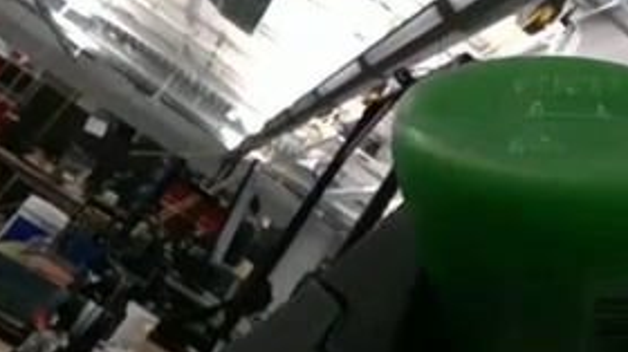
> Depth of the spot at pixel x=463, y=261 from the viewer? Roughly is fine. Write numbers in words.
seven centimetres
> Compare the depth of the spot at pixel x=5, y=104 and the spot at pixel x=25, y=299; which is closer to the camera?
the spot at pixel x=25, y=299
> I want to know how far the spot at pixel x=312, y=321 is from the camera. Roughly is fine. Write numbers in words.
seven centimetres
> Camera-to-spot at pixel x=93, y=86 range? Roughly is fine. Write numbers in words.
five hundred twenty-three centimetres
> How far does the spot at pixel x=402, y=45 lie from the point of view of this shot? Roughly is fine. Write numbers in words.
two hundred eighty-four centimetres
> Give me the range from the camera to the spot at pixel x=63, y=68. Roughly is fine. Write numbers in words.
five hundred twenty-two centimetres
> Now find how far the spot at pixel x=25, y=299 is from the spot at pixel x=93, y=86. Roughly is fine. Write numbers in words.
three hundred eighty-three centimetres
